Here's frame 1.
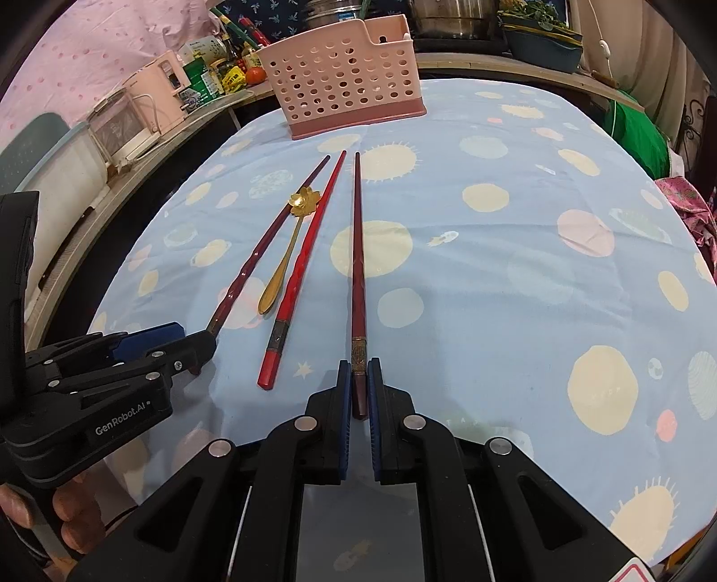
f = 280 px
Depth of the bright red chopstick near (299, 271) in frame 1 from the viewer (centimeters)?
17.3cm.

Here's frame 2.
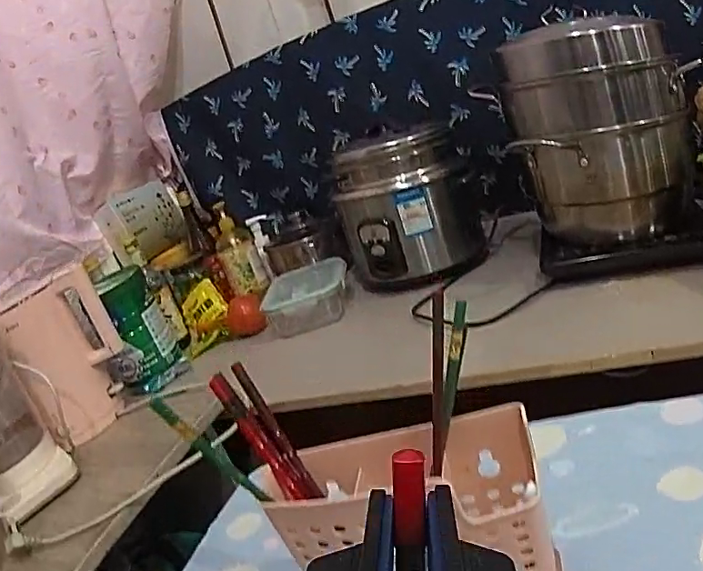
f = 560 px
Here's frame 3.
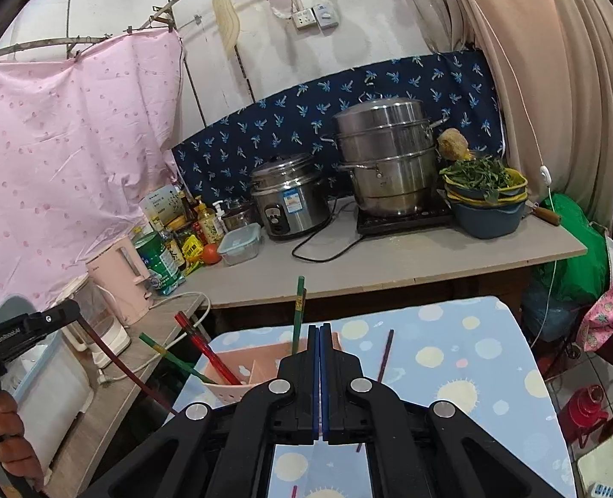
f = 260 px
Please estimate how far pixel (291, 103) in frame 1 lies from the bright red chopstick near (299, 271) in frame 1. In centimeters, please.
26.7cm.

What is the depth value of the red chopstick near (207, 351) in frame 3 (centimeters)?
32.9cm.

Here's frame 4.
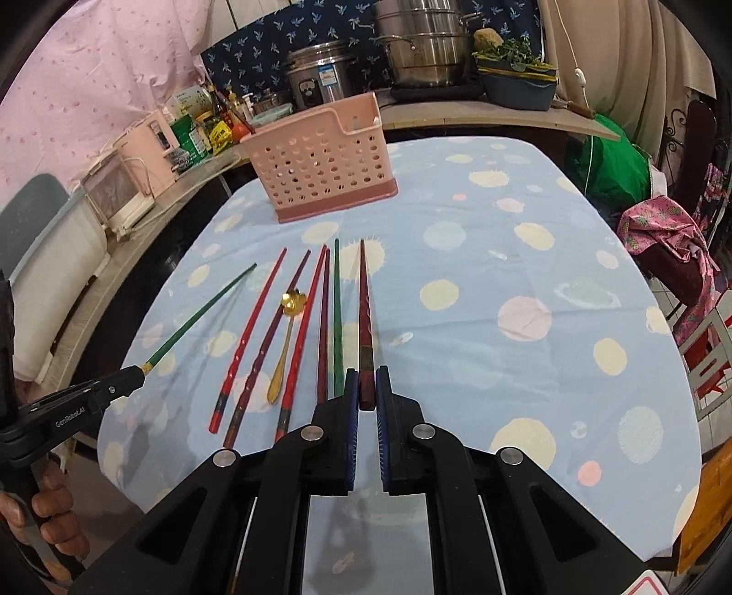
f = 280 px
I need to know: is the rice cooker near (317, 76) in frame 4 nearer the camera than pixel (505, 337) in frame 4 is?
No.

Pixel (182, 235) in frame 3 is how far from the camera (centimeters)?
101.2cm.

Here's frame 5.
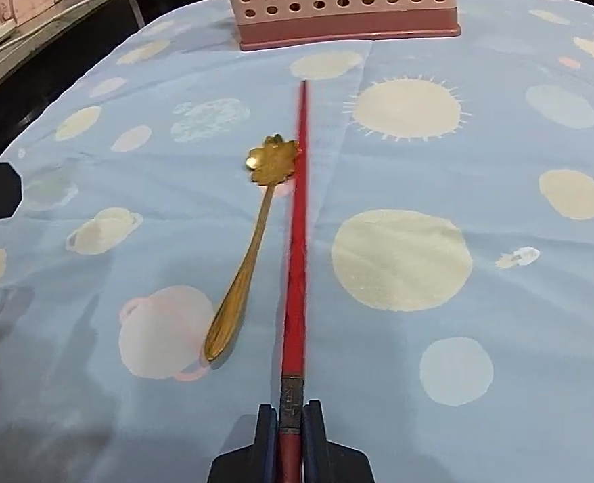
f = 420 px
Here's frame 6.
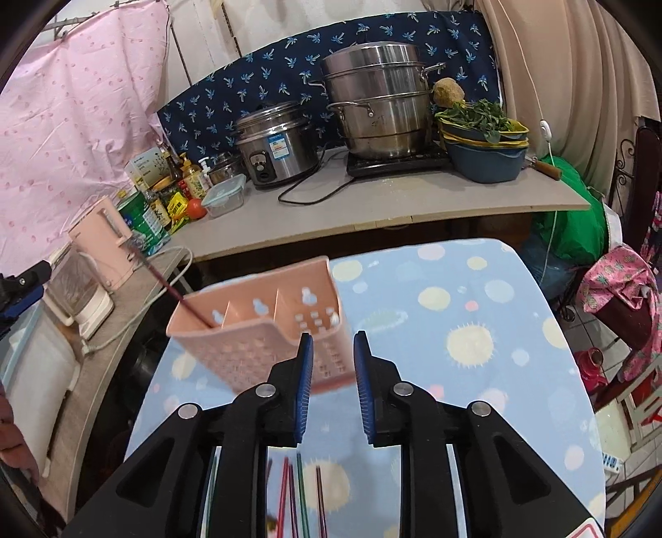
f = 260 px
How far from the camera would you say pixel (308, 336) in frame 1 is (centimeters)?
14.9cm.

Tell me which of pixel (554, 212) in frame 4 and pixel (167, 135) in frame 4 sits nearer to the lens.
Pixel (554, 212) in frame 4.

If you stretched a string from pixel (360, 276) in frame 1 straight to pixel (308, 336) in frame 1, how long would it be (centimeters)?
4.5cm.

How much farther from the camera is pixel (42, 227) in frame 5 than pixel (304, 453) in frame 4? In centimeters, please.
15.5cm.

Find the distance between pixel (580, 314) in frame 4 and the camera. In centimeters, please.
19.7cm.

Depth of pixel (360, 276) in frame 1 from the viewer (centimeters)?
16.1cm.

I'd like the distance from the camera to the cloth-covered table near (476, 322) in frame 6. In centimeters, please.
30.0cm.

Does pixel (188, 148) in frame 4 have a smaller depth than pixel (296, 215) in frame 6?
No.

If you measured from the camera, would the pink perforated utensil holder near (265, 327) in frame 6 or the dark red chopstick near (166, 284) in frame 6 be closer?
The pink perforated utensil holder.

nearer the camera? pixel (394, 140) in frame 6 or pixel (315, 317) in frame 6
Pixel (315, 317) in frame 6.

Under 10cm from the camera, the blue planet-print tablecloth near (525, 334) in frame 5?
No.

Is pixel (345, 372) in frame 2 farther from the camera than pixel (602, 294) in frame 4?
Yes.

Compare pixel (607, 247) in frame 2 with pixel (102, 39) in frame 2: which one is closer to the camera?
Pixel (607, 247) in frame 2.

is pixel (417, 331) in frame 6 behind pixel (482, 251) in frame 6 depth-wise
No.

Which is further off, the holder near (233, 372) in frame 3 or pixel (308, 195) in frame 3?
Pixel (308, 195) in frame 3.

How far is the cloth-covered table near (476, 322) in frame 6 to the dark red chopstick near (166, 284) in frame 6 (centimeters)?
39.2cm.

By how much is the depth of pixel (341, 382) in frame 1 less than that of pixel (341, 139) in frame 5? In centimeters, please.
11.2cm.

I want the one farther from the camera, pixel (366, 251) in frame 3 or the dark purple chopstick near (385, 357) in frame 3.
Pixel (366, 251) in frame 3.

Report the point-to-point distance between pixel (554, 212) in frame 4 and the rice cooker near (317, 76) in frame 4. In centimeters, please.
83.0cm.

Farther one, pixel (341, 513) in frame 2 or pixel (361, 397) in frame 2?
Pixel (361, 397) in frame 2.

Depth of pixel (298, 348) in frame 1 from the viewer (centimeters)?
14.7cm.

